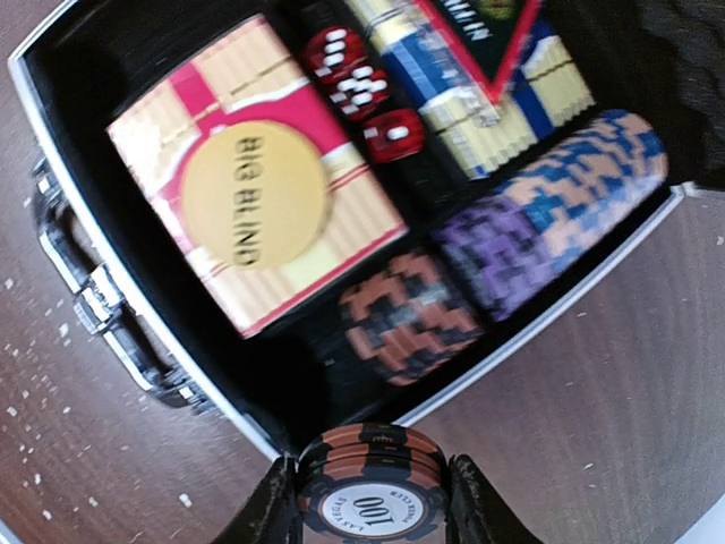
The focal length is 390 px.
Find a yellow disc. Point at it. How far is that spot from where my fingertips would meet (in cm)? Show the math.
Where the fingertips would meet: at (374, 475), depth ≈ 9.2 cm
Yellow disc: at (255, 193), depth ≈ 11.4 cm
Ahead = object depth - fingertip depth = 11.4 - 9.2 = 2.2 cm
Right of the fingertips ≈ -3.6 cm
Down from the fingertips ≈ -7.8 cm
Straight-line distance = √(ahead² + right² + down²) = √(2.2² + (-3.6)² + (-7.8)²) = 8.9 cm
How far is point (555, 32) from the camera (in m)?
0.121
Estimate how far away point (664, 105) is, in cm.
11.5
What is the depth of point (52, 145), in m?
0.096
